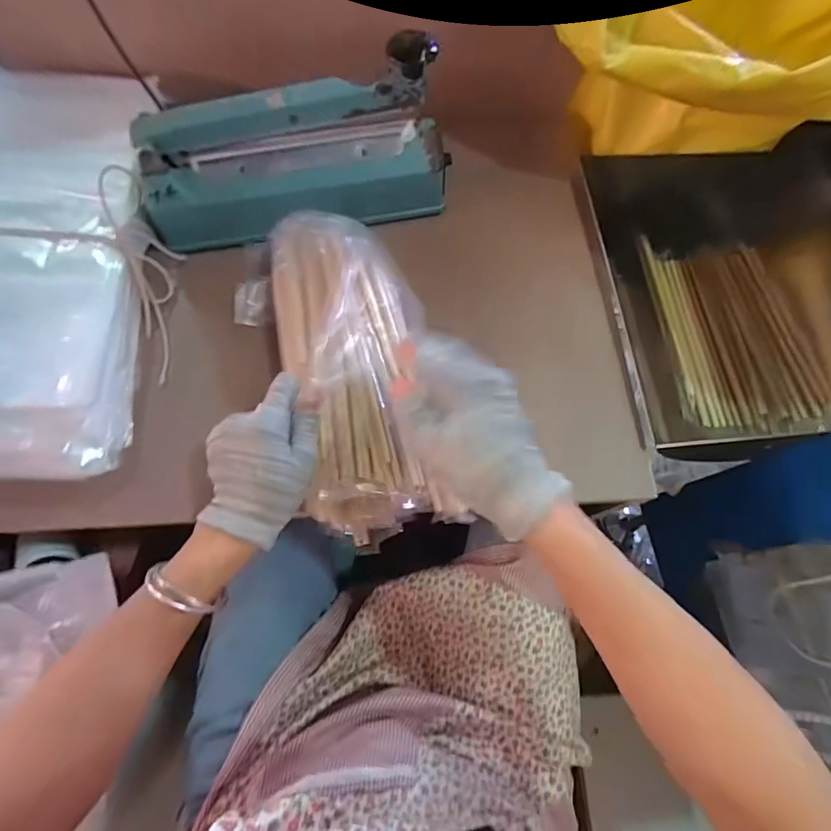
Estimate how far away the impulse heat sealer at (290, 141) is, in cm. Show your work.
Edges: (138, 169), (435, 123)
True size ≈ 30.1 cm
Apparent size = √((435 - 138)² + (169 - 123)²) = 301 px
Focal length ≈ 460 px
Distance from the camera = focal length × true size / apparent size = 460 × 30.1 / 301 = 46.0 cm
